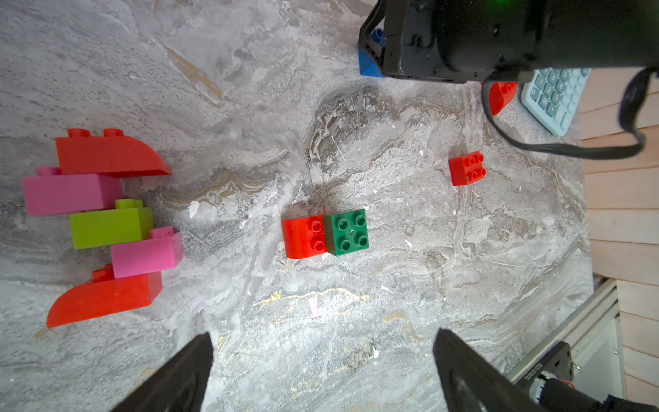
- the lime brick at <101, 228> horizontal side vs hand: left
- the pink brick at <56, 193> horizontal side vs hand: left
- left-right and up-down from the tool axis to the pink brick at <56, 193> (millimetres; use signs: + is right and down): -147, -39
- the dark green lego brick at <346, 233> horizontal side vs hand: right
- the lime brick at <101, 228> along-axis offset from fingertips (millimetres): 54
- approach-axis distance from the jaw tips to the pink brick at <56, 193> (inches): 2.2
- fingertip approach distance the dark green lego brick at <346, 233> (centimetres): 9.8
